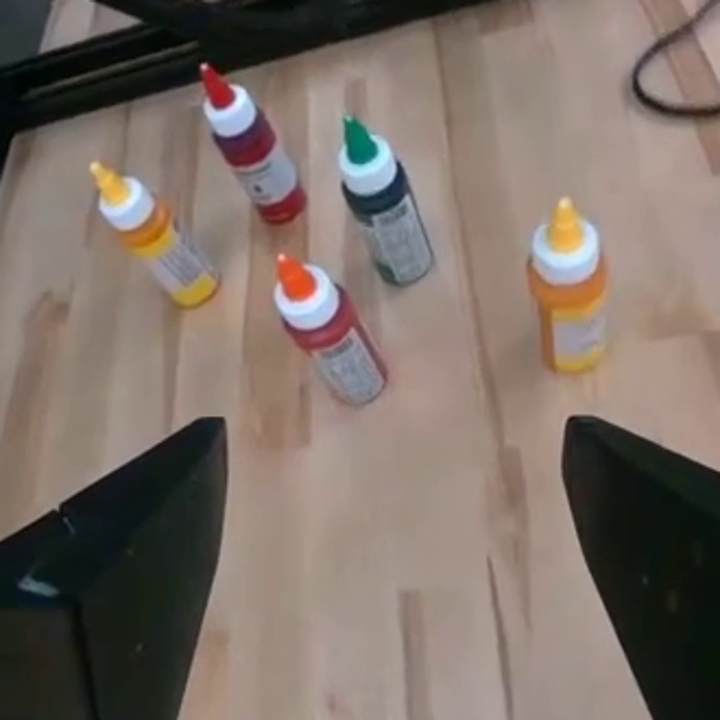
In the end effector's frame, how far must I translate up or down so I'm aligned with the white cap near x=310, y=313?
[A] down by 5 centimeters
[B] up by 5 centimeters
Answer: [A]
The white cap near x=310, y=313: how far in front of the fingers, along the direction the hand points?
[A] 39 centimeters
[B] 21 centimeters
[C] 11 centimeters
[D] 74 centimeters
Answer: [B]
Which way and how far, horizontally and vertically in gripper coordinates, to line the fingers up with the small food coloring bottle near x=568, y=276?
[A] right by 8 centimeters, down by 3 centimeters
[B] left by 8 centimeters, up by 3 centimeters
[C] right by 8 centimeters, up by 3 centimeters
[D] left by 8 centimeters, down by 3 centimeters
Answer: [A]
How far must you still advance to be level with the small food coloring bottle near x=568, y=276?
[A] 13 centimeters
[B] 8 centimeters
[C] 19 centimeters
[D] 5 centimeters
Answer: [C]
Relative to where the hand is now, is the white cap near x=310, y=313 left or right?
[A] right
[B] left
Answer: [B]
